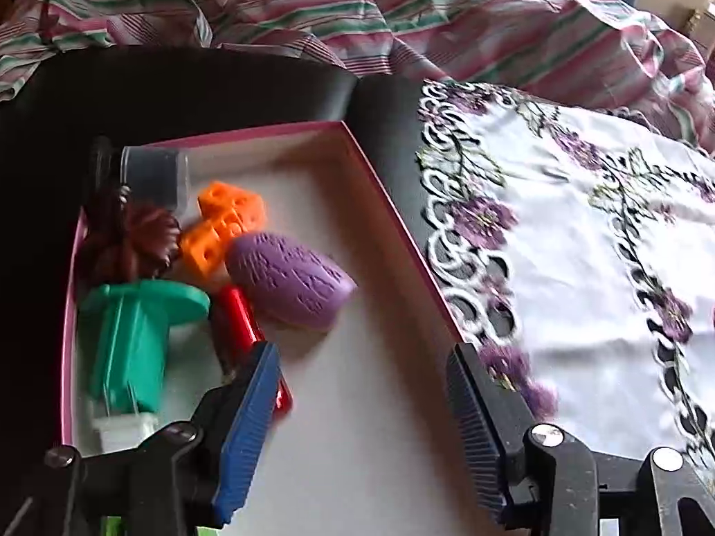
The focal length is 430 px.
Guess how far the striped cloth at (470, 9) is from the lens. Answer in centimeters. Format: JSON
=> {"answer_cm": 61.4}
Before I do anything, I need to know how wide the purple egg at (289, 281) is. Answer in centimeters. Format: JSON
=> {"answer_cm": 4.0}
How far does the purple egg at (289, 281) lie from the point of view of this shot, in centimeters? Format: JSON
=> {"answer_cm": 21.3}
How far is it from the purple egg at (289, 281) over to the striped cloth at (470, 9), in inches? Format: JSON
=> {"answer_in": 23.9}
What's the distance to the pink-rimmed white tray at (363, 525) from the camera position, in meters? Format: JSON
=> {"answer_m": 0.158}
